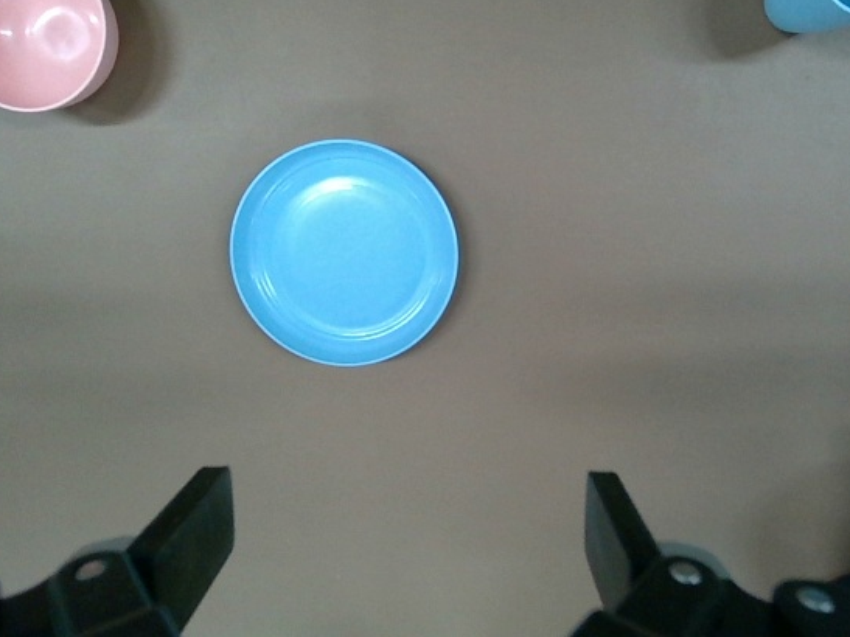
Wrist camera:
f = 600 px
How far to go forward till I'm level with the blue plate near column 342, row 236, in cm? 37.8
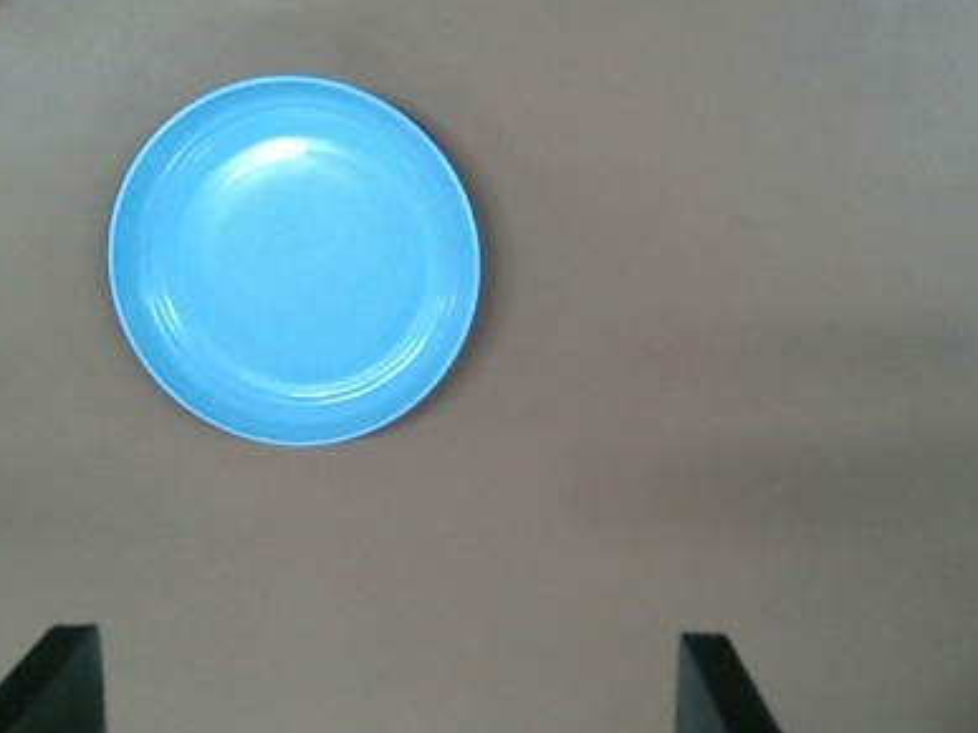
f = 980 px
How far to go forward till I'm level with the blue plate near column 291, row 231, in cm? 37.8
